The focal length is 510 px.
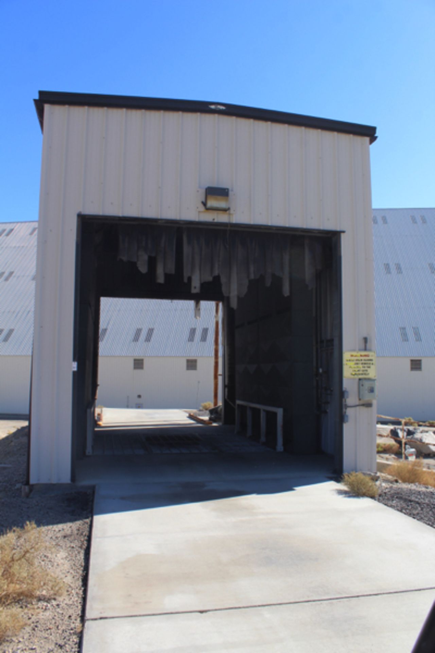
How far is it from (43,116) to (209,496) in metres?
6.07

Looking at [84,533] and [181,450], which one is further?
[181,450]

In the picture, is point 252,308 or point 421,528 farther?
point 252,308

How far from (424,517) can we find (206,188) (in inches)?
213

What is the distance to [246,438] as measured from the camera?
13352 mm

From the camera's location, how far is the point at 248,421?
528 inches

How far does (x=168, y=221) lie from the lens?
7.89 m

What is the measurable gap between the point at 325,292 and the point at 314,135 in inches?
130

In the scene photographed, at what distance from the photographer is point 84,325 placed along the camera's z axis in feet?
32.0

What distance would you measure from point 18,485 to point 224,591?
4819mm

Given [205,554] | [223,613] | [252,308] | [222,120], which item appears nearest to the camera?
[223,613]

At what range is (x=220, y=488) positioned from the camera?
736 cm

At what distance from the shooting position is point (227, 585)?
3953 millimetres

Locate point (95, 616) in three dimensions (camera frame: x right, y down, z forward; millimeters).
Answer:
(-814, 1927, 3426)

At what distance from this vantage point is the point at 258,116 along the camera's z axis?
821 centimetres

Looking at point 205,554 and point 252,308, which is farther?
point 252,308

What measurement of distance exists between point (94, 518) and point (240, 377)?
9699mm

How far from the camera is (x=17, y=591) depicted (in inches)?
143

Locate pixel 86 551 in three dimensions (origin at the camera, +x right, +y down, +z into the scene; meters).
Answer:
(-1.24, 2.12, 4.85)

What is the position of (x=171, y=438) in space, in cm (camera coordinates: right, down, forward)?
(-120, 293, 1346)

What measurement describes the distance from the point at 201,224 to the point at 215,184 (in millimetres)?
663

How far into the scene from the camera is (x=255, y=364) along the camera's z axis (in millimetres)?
13602

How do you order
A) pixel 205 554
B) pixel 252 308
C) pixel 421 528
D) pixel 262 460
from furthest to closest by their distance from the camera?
1. pixel 252 308
2. pixel 262 460
3. pixel 421 528
4. pixel 205 554
